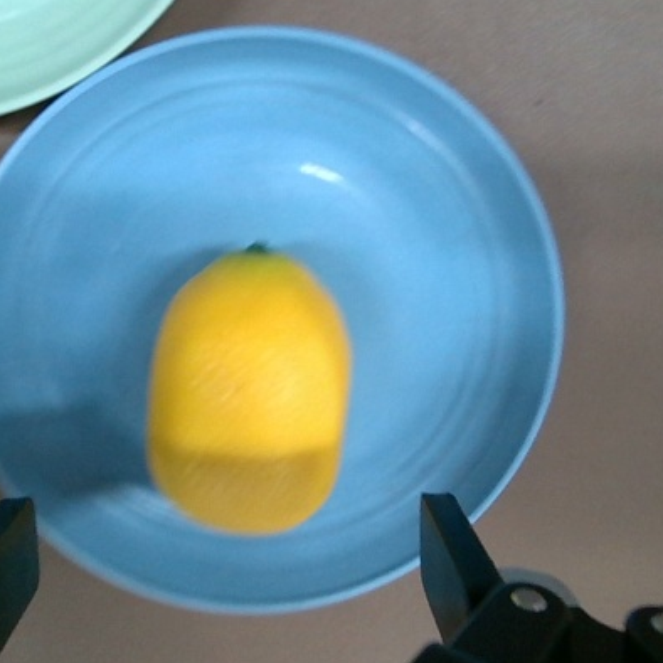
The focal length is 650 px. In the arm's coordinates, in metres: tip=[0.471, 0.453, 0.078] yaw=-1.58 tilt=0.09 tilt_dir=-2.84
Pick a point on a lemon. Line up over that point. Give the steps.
Lemon: at (248, 391)
Spot straight below the gripper: (230, 472)
Error right in the picture ≈ 0.006 m
Error up in the picture ≈ 0.023 m
Picture right, in the arm's axes = (cos(yaw), sin(yaw)) = (cos(-1.58), sin(-1.58)) = (-0.009, -1.000)
Picture up, in the arm's axes = (-sin(yaw), cos(yaw)) = (1.000, -0.009)
Move = error right · picture right + error up · picture up = 0.006 · (-0.009, -1.000) + 0.023 · (1.000, -0.009) = (0.023, -0.006) m
New position = tip + move = (0.471, 0.453) + (0.023, -0.006) = (0.494, 0.447) m
Distance to move = √(0.023² + (-0.006)²) = 0.024 m
Lined up before moving (within 0.02 m)? 0.024 ≥ 0.02, so no
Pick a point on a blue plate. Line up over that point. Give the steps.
Blue plate: at (436, 217)
Spot straight below the gripper: (230, 472)
Error right in the picture ≈ 0.071 m
Error up in the picture ≈ 0.064 m
Picture right, in the arm's axes = (cos(yaw), sin(yaw)) = (cos(-1.58), sin(-1.58)) = (-0.009, -1.000)
Picture up, in the arm's axes = (-sin(yaw), cos(yaw)) = (1.000, -0.009)
Move = error right · picture right + error up · picture up = 0.071 · (-0.009, -1.000) + 0.064 · (1.000, -0.009) = (0.063, -0.072) m
New position = tip + move = (0.471, 0.453) + (0.063, -0.072) = (0.534, 0.381) m
Distance to move = √(0.063² + (-0.072)²) = 0.096 m
Lined up before moving (within 0.02 m)? 0.096 ≥ 0.02, so no
